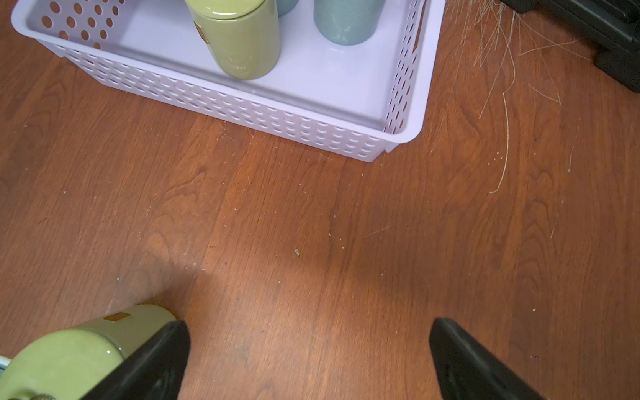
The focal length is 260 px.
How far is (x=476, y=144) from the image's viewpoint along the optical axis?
0.286m

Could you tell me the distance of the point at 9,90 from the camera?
10.27 inches

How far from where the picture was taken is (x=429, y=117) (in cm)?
28.8

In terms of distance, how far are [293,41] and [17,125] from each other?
0.997 ft

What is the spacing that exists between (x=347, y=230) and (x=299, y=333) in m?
0.100

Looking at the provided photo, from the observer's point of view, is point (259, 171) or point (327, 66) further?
point (327, 66)

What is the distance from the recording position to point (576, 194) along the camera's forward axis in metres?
0.283

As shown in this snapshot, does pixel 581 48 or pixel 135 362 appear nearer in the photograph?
pixel 135 362

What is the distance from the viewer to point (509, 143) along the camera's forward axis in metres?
0.289

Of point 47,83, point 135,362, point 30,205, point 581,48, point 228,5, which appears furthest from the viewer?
point 581,48

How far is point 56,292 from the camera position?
0.768 feet

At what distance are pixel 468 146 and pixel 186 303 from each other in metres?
0.325

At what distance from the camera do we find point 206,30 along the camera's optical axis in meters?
0.217

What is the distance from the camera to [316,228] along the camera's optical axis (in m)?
0.260

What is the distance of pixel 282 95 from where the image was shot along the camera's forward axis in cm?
28.1

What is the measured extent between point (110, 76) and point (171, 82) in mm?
83

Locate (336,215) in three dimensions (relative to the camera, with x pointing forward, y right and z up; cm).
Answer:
(26.4, 1.6, -1.4)

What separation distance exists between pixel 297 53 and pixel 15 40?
1.032ft

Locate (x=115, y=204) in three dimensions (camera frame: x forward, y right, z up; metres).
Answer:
(0.251, -0.204, -0.003)

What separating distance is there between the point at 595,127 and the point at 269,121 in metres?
0.366

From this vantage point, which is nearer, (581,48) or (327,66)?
(327,66)

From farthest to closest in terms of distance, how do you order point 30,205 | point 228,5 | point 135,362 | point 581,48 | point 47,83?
point 581,48 > point 47,83 > point 30,205 > point 228,5 > point 135,362

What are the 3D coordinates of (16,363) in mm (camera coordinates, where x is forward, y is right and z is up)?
(149, -178, -89)
